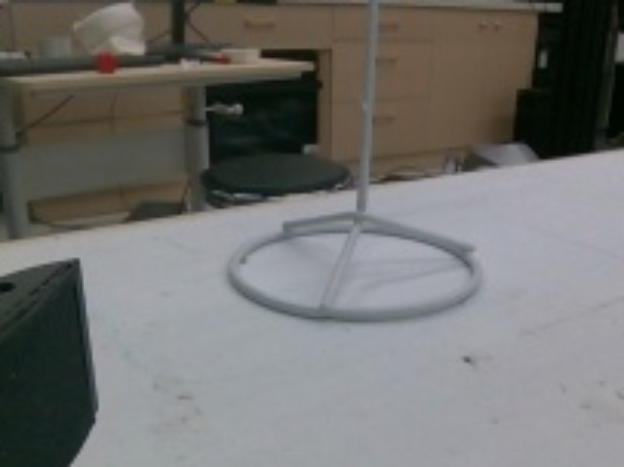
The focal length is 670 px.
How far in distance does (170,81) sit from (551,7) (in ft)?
8.47

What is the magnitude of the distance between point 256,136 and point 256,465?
258.0 cm

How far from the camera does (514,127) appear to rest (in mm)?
3476

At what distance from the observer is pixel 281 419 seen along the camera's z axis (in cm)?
23.4

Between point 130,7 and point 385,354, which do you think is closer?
point 385,354

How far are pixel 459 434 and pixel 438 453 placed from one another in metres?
0.01

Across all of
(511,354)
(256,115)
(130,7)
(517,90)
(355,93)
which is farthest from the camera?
(517,90)

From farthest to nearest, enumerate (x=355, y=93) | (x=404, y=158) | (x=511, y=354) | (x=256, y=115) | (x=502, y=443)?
(x=404, y=158) → (x=355, y=93) → (x=256, y=115) → (x=511, y=354) → (x=502, y=443)

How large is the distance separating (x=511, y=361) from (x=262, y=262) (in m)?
0.16

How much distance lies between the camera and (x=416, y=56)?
3108 mm

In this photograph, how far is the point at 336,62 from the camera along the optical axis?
287.6 centimetres

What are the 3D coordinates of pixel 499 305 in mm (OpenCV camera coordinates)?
(93, 36, 326)

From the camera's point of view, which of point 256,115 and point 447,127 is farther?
point 447,127

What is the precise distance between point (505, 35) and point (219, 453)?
3.44 m

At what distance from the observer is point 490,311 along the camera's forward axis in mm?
318

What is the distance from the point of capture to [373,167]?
316.0 centimetres

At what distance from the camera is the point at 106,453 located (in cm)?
21.7

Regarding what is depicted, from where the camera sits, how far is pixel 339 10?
110.46 inches

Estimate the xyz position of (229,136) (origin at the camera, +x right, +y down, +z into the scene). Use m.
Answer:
(-0.322, -0.379, 2.660)

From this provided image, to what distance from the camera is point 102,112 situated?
227.5cm

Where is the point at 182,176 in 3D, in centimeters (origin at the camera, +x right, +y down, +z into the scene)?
(-44.5, -19.6, 235.1)

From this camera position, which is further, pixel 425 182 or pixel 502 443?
pixel 425 182

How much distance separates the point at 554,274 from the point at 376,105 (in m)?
2.79
